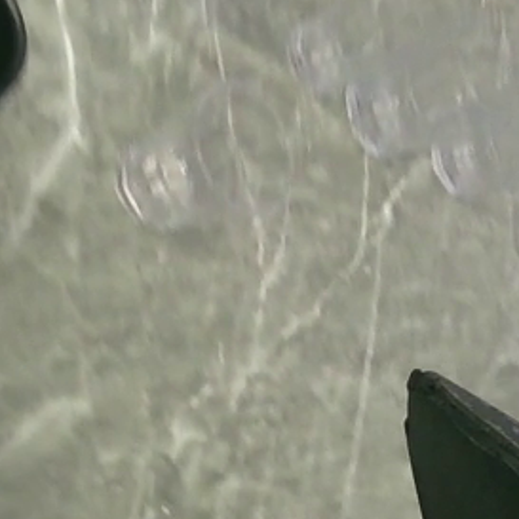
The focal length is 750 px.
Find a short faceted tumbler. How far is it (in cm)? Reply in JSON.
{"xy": [213, 166], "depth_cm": 42.6}
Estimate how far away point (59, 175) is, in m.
0.35
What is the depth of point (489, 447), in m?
0.10
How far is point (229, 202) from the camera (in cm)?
43.1
